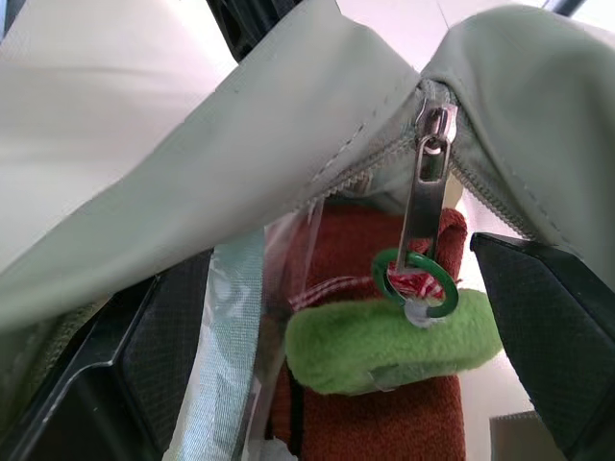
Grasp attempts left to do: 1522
Camera-to-spot at pixel <580, 331> range? Give it in centimeters. Answer: That's 6.1 centimetres.
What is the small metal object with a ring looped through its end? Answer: It is a zipper pull.
Quick one: depth of the spot at pixel <37, 381>? Give it in centimeters. Answer: Close to 6.3 centimetres.
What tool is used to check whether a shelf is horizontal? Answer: A spirit level.
Would you say the spot seen at <388, 342> lies more than 20 centimetres from where the camera is? Answer: No
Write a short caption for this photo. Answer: A robot gripper's view of a partly open zipper on pale fabric, with fuzzy items behind it.
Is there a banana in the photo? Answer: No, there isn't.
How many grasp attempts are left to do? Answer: There are 1522 grasp attempts left to do.
